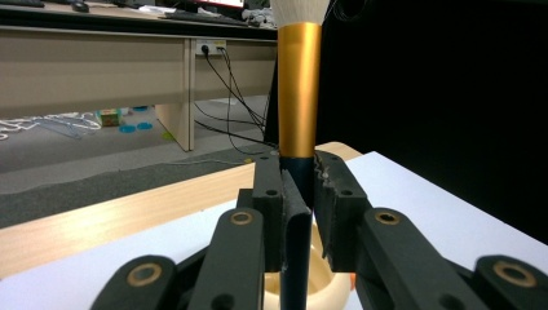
Looking through the camera, the spot at pixel (157, 249) is about 31 cm away.
Looking through the camera, the spot at pixel (246, 180) is about 48 cm away.
Looking through the camera, the spot at pixel (394, 175) is about 53 cm away.
Looking through the camera, the spot at pixel (379, 146) is about 109 cm away.
Looking through the camera, the spot at pixel (431, 207) is about 45 cm away.
Looking through the camera, the spot at pixel (297, 282) is about 9 cm away.
